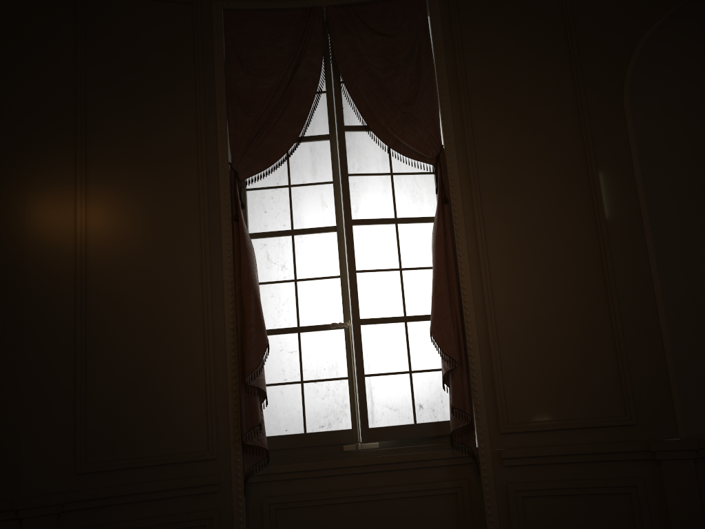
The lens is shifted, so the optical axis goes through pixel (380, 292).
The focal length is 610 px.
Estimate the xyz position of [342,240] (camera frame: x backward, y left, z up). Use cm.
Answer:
(-384, 24, 33)

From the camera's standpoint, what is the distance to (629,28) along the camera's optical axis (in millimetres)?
3375

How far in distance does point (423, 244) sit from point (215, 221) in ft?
4.14

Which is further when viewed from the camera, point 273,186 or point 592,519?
point 273,186

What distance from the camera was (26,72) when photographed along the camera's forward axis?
11.1 ft

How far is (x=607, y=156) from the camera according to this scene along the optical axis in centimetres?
335

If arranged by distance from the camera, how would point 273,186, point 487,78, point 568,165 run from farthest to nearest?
point 273,186 > point 487,78 > point 568,165

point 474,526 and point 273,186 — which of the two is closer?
point 474,526

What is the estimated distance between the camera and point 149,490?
3.18 m

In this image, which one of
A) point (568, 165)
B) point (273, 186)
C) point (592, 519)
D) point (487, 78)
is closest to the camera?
point (592, 519)

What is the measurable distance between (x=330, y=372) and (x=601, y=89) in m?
2.26

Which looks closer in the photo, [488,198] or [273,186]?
[488,198]

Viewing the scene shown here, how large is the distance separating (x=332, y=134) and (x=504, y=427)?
2119mm

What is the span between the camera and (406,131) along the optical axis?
146 inches

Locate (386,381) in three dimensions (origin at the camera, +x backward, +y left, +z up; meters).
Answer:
(-3.62, -0.03, -0.53)

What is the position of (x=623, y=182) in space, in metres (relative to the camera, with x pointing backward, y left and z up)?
(-3.30, -1.31, 0.60)

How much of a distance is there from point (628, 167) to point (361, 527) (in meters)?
2.51

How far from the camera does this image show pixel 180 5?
12.5ft

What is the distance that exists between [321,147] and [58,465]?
237cm

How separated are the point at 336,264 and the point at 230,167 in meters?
0.86

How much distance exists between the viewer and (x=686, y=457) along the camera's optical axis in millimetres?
2948

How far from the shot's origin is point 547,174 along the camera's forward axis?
11.4 feet

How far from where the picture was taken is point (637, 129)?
3367 millimetres
